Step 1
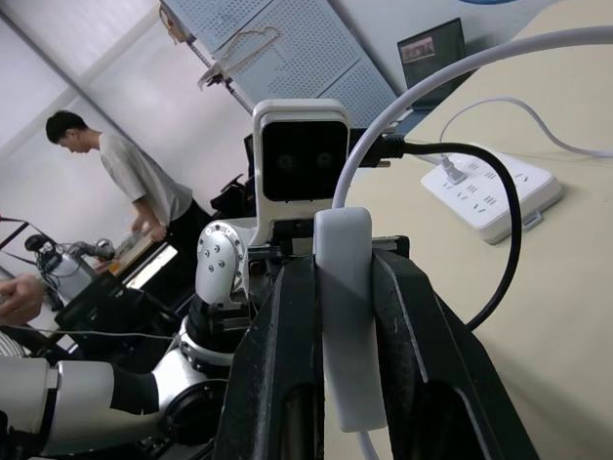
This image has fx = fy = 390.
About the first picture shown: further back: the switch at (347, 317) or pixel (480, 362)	The switch at (347, 317)
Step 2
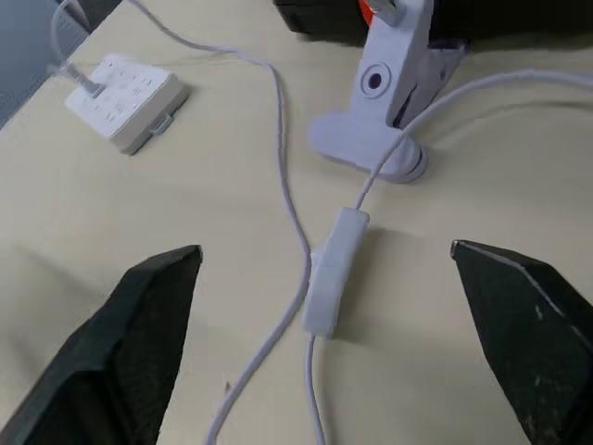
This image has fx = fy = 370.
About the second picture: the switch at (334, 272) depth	16.5 centimeters
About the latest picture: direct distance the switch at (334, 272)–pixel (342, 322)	2.7 centimeters
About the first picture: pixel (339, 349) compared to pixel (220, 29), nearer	Pixel (339, 349)
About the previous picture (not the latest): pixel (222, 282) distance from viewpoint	30.2 centimeters
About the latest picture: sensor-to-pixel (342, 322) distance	17.4 centimeters
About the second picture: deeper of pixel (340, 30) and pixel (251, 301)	Pixel (340, 30)
